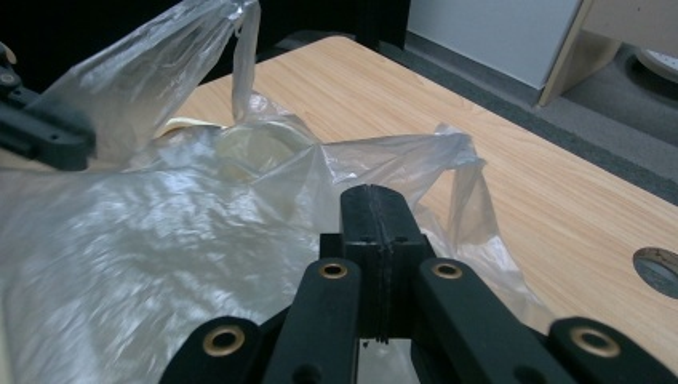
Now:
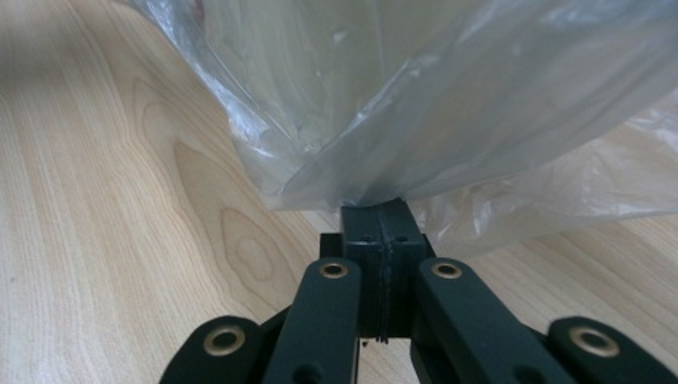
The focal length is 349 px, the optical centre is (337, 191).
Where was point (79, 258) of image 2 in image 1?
out of view
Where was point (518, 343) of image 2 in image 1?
on the gripper
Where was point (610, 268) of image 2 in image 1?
out of view
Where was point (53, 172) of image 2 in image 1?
out of view
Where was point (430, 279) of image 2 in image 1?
on the gripper
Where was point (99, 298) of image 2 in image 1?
out of view
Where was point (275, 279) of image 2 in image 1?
out of view
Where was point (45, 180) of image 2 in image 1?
out of view
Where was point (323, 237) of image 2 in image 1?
on the gripper
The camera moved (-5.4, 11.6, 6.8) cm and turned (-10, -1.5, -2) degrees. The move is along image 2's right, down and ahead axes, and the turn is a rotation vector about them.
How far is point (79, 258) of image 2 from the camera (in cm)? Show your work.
Same point in image 1: out of view, so can't triangulate
Depth ≈ 16.4 cm
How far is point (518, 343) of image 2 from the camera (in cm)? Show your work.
Same point in image 1: it moves with the camera, so can't triangulate
Depth ≈ 5.1 cm
